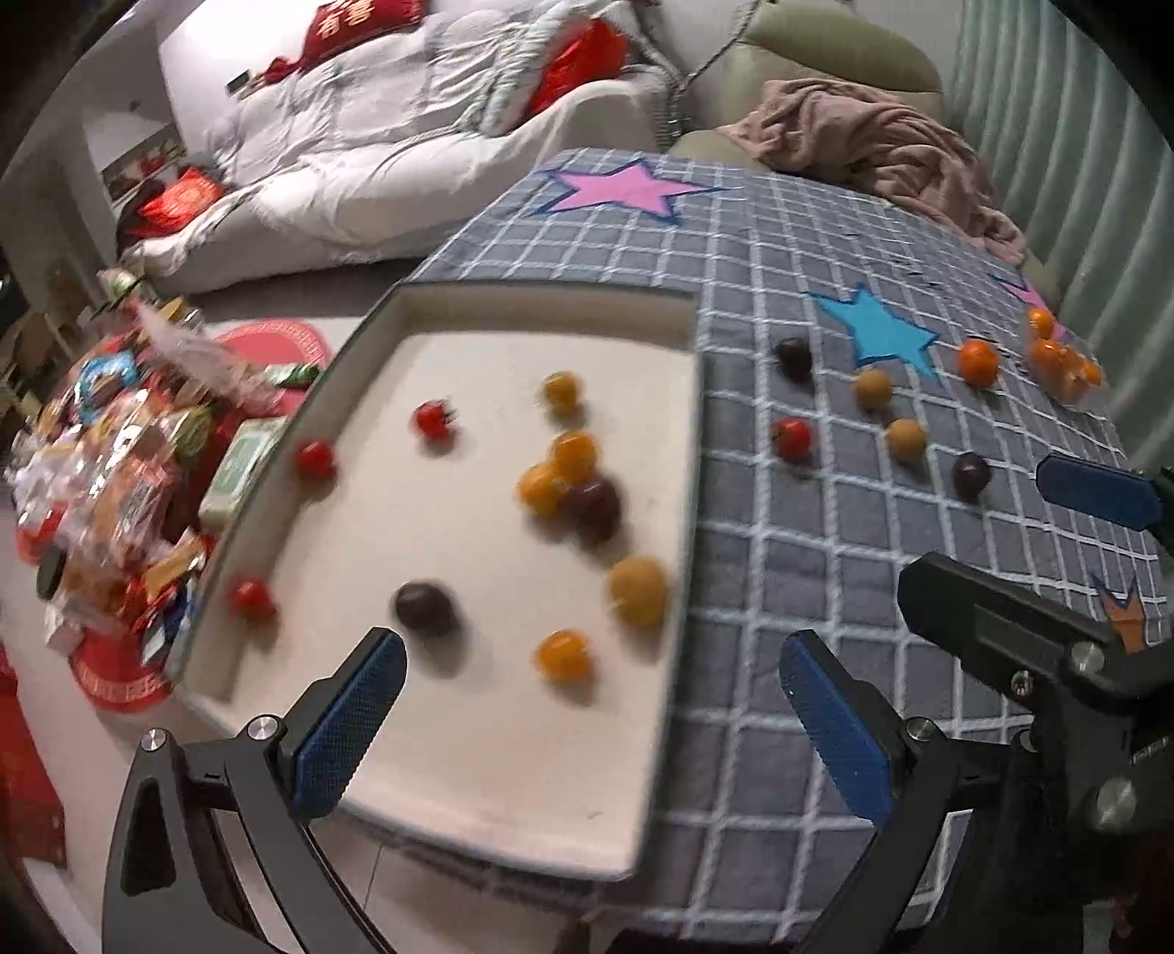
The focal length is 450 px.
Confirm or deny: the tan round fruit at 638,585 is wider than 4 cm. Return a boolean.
false
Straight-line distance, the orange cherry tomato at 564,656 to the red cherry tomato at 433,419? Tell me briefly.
~14.2 cm
